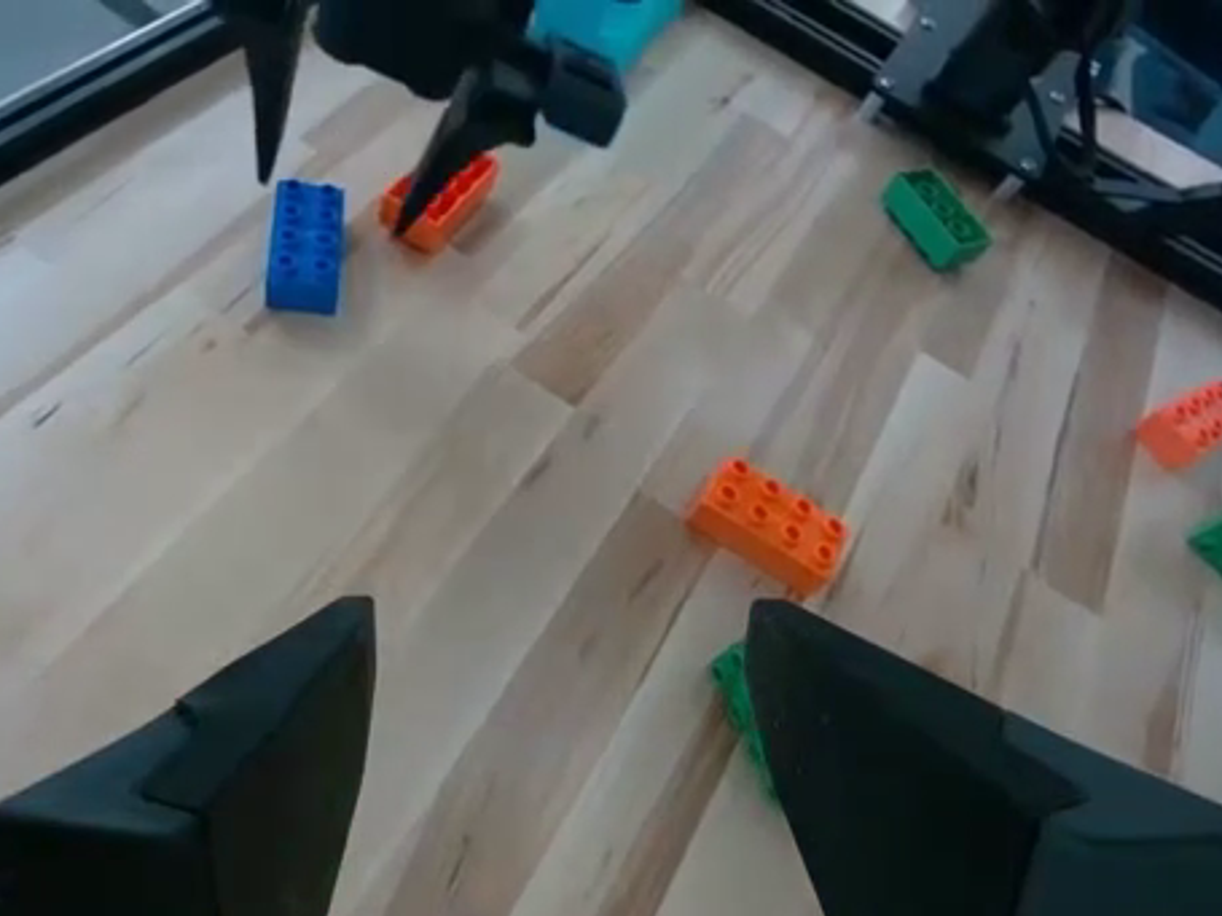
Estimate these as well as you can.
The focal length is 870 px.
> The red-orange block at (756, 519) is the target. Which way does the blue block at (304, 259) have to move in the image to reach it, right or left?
right
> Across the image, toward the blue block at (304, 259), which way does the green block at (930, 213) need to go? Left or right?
left
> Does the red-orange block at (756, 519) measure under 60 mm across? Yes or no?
yes
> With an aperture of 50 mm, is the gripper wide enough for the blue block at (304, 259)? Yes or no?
yes
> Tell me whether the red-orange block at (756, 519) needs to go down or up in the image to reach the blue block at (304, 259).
up
